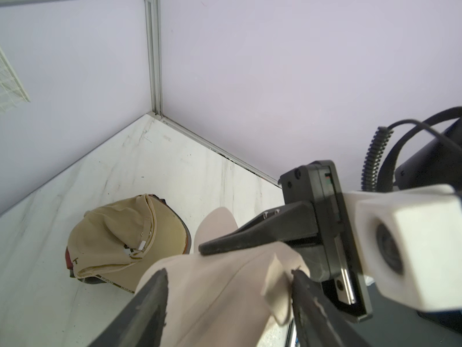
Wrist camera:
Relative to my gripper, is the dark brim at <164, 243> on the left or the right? Left, that's it.
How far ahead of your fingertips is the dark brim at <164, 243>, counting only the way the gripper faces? Approximately 26.9 centimetres.
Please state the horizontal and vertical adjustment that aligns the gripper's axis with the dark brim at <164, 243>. It's 15.6 centimetres to the left and 25.4 centimetres down.
